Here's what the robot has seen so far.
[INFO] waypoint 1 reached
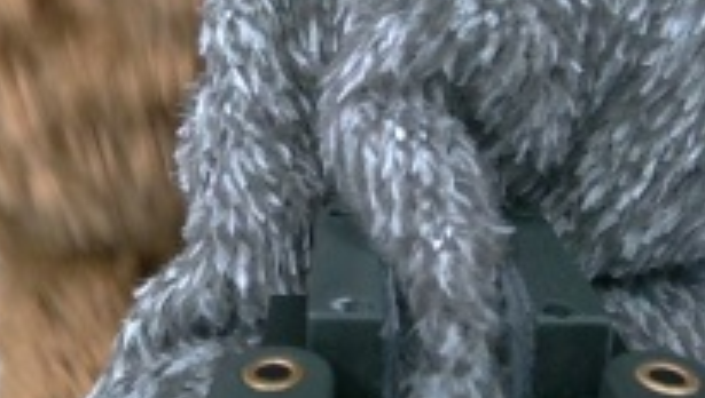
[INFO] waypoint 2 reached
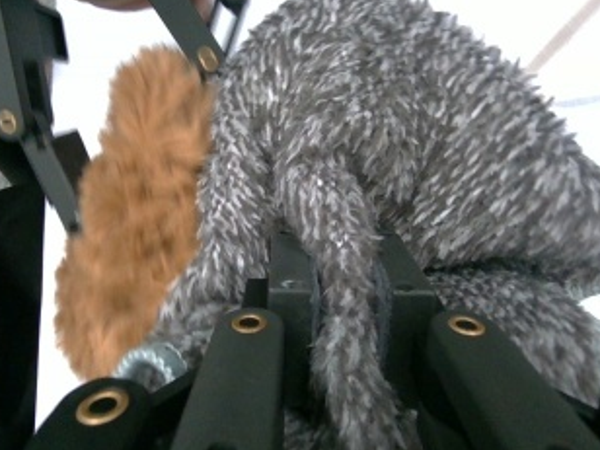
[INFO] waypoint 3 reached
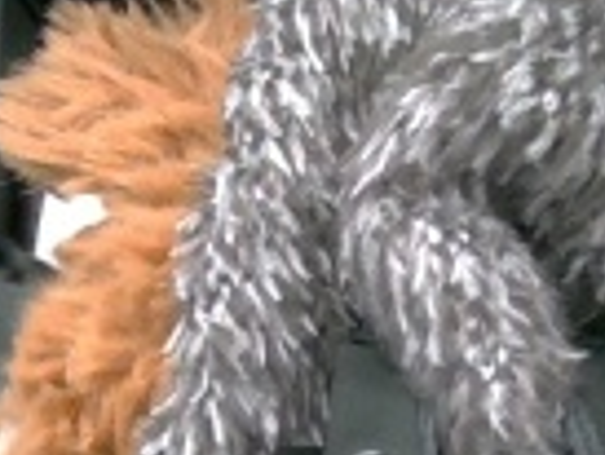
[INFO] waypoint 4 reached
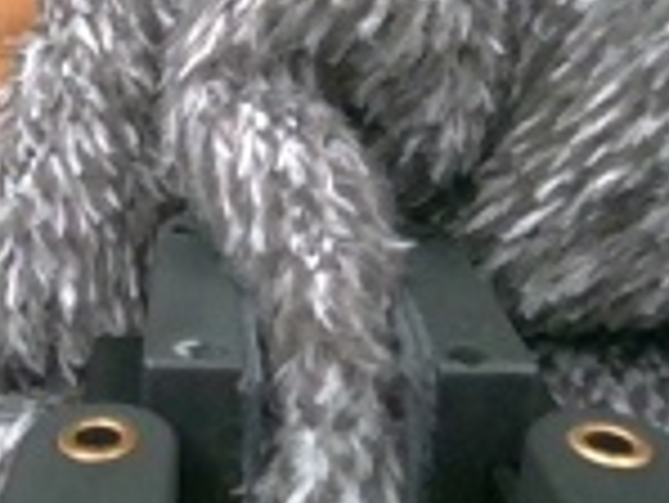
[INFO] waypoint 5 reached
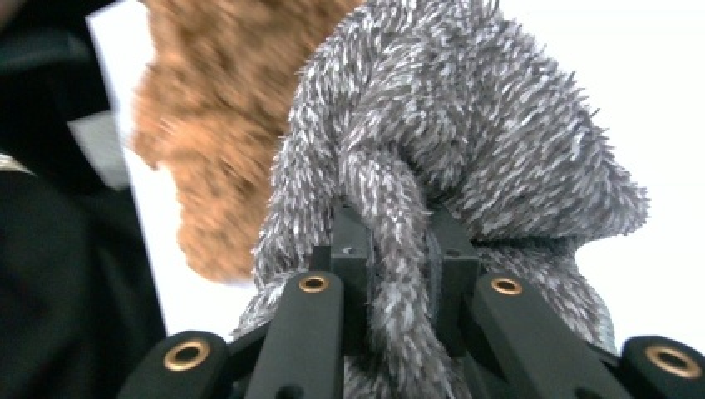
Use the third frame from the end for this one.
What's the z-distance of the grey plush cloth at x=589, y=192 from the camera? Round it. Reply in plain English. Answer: It's about 9 cm away.
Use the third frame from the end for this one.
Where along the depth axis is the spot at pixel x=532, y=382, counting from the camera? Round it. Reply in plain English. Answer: 8 cm from the camera.
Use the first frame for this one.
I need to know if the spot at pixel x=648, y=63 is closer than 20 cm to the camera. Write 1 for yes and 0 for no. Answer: 1
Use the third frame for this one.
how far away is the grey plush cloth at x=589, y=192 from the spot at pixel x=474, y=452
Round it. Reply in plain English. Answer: Just about 3 cm.
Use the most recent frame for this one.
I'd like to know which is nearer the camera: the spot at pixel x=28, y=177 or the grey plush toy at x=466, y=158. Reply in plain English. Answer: The grey plush toy at x=466, y=158, I think.
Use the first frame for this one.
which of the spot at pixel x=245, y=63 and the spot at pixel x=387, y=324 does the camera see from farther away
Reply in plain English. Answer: The spot at pixel x=245, y=63.
